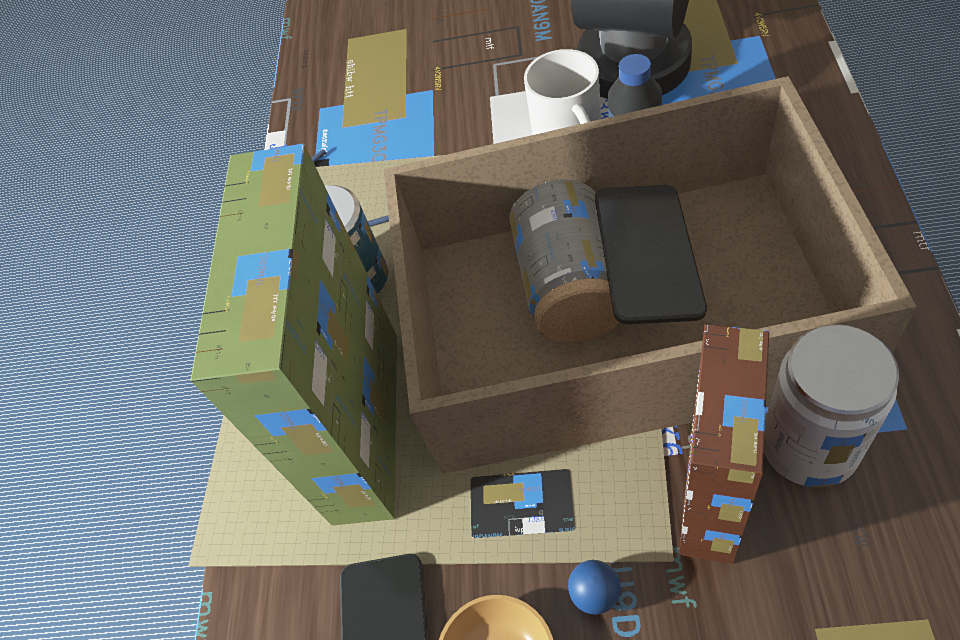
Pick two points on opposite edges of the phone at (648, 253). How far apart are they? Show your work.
Actual span ≈ 7.7 cm
Endpoints: (605, 261), (691, 247)
Span in pixels = √((691 - 605)² + (261 - 247)²) = 87 px
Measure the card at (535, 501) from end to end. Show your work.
Actual span ≈ 8.5 cm
Endpoints: (471, 507), (571, 499)
Span in pixels = √((571 - 471)² + (507 - 499)²) = 100 px
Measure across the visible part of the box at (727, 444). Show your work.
Actual span ≈ 4.2 cm
Endpoints: (690, 441), (763, 448)
Span in pixels = √((763 - 690)² + (448 - 441)²) = 73 px
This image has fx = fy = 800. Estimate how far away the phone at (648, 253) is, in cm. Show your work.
Depth = focal length · actual span / span in pixels = 800 · 7.7 / 87 = 70.8 cm
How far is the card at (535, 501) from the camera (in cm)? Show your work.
Depth = focal length · actual span / span in pixels = 800 · 8.5 / 100 = 68.0 cm
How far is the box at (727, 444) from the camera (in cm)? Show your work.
Depth = focal length · actual span / span in pixels = 800 · 4.2 / 73 = 46.0 cm
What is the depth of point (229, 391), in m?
0.489
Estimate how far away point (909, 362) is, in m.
0.690
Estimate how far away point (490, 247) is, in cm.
82.9
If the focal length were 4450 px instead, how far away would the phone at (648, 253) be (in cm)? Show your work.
Depth = focal length · actual span / span in pixels = 4450 · 7.7 / 87 = 393.9 cm
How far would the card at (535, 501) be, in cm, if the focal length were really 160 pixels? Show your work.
Depth = focal length · actual span / span in pixels = 160 · 8.5 / 100 = 13.6 cm
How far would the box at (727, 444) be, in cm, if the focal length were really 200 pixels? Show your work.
Depth = focal length · actual span / span in pixels = 200 · 4.2 / 73 = 11.5 cm
